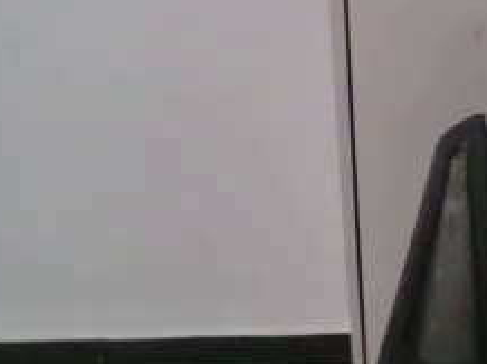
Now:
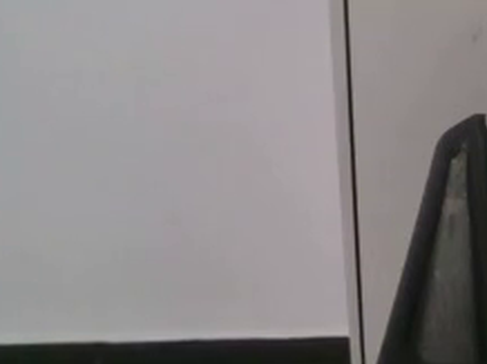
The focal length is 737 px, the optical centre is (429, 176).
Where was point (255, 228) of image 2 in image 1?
[256, 226]
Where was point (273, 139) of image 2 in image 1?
[274, 137]
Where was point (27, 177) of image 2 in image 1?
[27, 175]
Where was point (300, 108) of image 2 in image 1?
[300, 105]
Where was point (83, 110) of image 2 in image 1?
[83, 108]
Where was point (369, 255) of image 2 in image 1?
[370, 254]
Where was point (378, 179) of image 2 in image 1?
[379, 178]
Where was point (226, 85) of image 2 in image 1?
[226, 83]
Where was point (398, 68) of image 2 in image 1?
[399, 65]
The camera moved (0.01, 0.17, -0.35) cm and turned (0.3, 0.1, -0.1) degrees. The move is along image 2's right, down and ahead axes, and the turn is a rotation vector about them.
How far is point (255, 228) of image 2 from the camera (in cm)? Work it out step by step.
In image 1: (256, 226)
Lens distortion: small
With the camera's turn undone = (256, 226) rotated by (-0.3, -0.1, 0.1) degrees = (254, 230)
Disparity in y = 230 − 228 = 2 px, too small to triangulate
Estimated depth ≈ 103.0 cm
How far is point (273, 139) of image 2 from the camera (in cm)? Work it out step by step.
In image 1: (274, 137)
Lens distortion: small
With the camera's turn undone = (274, 137) rotated by (-0.3, -0.1, 0.1) degrees = (273, 141)
Disparity in y = 141 − 139 = 2 px, too small to triangulate
Estimated depth ≈ 93.5 cm
